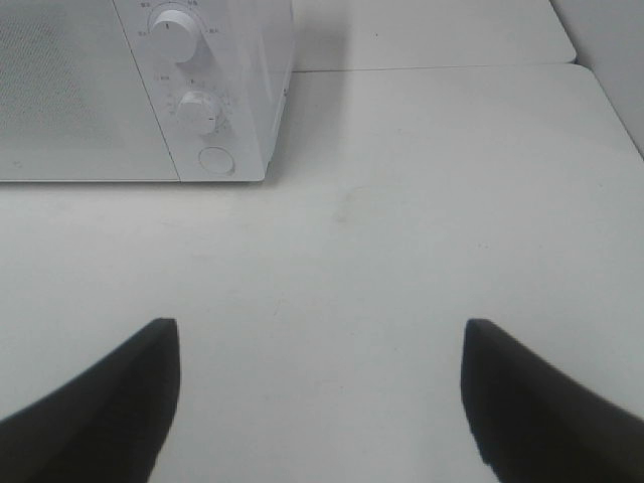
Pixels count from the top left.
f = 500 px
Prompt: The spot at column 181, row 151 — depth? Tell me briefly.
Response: 0.511 meters or so.

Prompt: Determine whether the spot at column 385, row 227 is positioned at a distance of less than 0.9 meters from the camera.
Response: Yes.

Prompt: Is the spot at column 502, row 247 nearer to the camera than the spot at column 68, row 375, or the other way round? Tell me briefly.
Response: Looks like the spot at column 68, row 375.

